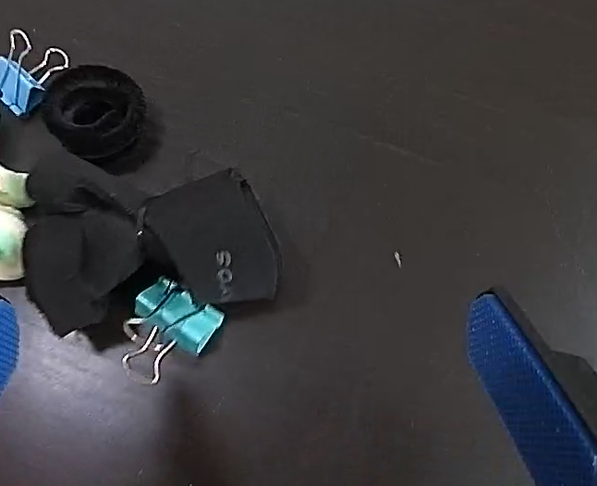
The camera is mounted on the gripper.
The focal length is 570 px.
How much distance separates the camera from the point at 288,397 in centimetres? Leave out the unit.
17.8
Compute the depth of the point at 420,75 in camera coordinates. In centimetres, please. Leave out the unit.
21.6
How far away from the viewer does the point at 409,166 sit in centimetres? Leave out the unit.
20.4
